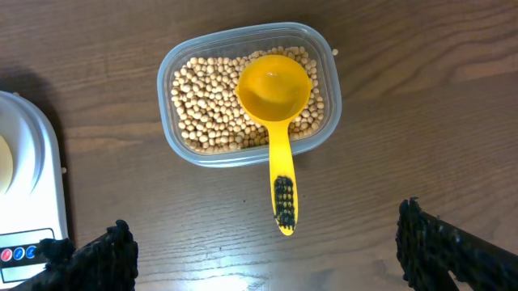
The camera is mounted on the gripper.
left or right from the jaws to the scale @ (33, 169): Left.
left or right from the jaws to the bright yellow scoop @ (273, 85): Right.
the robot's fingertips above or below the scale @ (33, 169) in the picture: Below.
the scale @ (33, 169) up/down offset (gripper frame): 0.067 m down.
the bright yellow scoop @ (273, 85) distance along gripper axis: 0.178 m.
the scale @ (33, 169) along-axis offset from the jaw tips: 0.166 m.
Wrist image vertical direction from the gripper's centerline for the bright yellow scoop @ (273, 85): Up.
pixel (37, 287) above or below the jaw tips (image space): Below.
